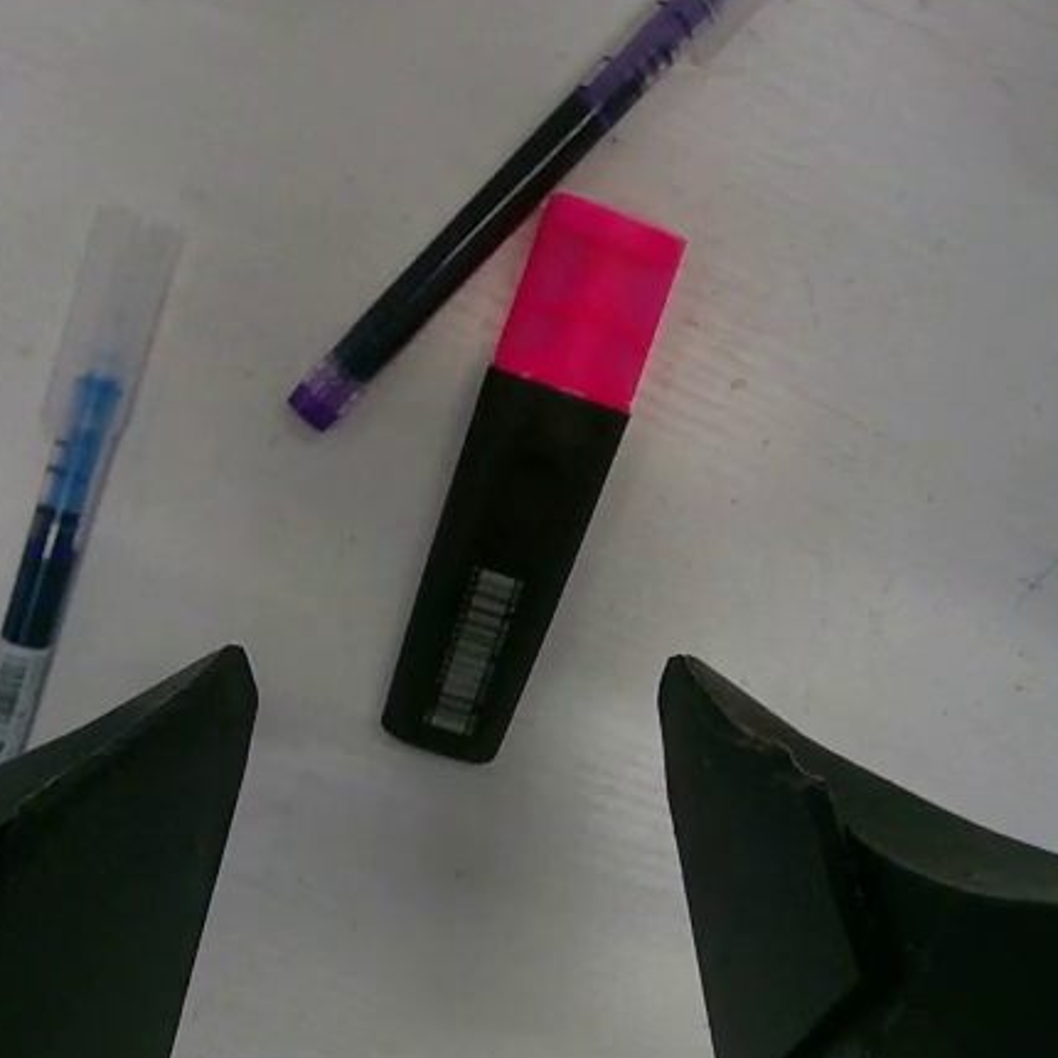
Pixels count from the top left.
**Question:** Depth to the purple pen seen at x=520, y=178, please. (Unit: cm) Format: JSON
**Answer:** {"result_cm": 17}

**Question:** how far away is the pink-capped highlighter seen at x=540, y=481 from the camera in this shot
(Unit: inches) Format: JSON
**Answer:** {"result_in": 7}

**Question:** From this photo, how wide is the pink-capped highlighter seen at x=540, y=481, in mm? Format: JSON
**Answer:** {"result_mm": 27}

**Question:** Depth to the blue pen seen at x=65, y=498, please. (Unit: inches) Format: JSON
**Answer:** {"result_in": 7}

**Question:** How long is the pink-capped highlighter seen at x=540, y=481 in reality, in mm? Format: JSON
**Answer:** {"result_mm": 105}

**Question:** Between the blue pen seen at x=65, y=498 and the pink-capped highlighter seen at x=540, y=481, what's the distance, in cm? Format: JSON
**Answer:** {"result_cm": 9}

